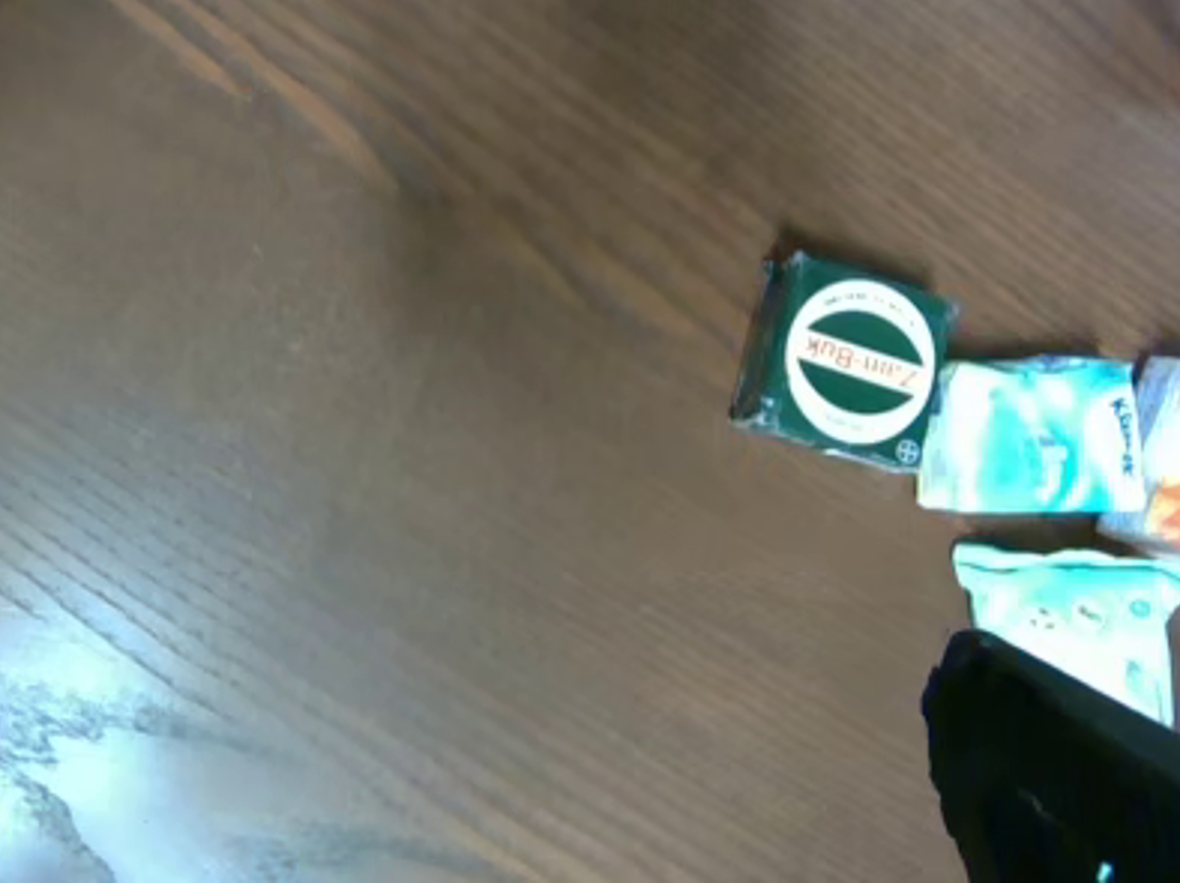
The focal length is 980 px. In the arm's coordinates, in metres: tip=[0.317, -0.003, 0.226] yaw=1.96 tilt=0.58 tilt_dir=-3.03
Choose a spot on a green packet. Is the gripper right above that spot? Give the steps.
Green packet: at (846, 345)
Where the gripper would land: (324, 516)
Error right in the picture ≈ 0.173 m
Error up in the picture ≈ 0.059 m
Picture right, in the arm's axes = (cos(yaw), sin(yaw)) = (cos(1.96), sin(1.96)) = (-0.379, 0.925)
Picture up, in the arm's axes = (-sin(yaw), cos(yaw)) = (-0.925, -0.379)
Move = error right × picture right + error up × picture up = 0.173 × (-0.379, 0.925) + 0.059 × (-0.925, -0.379) = (-0.120, 0.138) m
Goal = tip + move = (0.317, -0.003) + (-0.120, 0.138) = (0.197, 0.135) m
Distance to move = √((-0.120)² + 0.138²) = 0.183 m
Lined up (within 0.02 m)? 0.183 ≥ 0.02, so no
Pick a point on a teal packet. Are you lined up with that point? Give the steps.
Teal packet: at (1031, 450)
Where the gripper would land: (324, 516)
Error right in the picture ≈ 0.239 m
Error up in the picture ≈ 0.023 m
Picture right, in the arm's axes = (cos(yaw), sin(yaw)) = (cos(1.96), sin(1.96)) = (-0.379, 0.925)
Picture up, in the arm's axes = (-sin(yaw), cos(yaw)) = (-0.925, -0.379)
Move = error right × picture right + error up × picture up = 0.239 × (-0.379, 0.925) + 0.023 × (-0.925, -0.379) = (-0.112, 0.212) m
Goal = tip + move = (0.317, -0.003) + (-0.112, 0.212) = (0.205, 0.209) m
Distance to move = √((-0.112)² + 0.212²) = 0.240 m
Lined up (within 0.02 m)? 0.240 ≥ 0.02, so no
